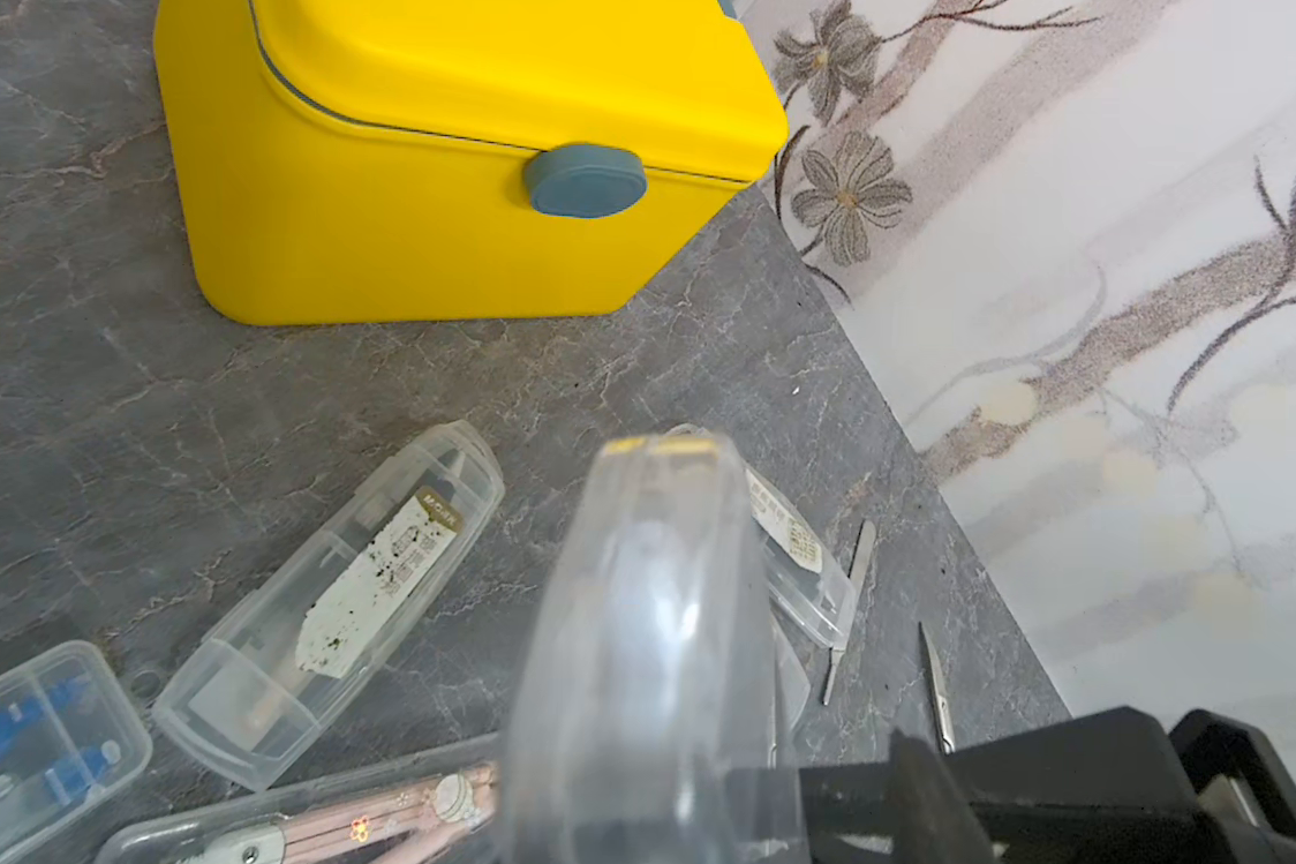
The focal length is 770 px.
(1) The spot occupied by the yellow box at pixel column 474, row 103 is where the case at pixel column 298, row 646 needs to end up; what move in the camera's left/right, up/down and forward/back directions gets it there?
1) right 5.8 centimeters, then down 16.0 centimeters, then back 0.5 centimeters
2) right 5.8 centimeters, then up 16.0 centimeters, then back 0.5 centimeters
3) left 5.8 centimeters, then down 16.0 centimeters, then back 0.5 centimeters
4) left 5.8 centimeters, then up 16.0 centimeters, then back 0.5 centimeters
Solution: 2
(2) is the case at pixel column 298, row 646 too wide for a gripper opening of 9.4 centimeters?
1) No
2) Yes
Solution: 1
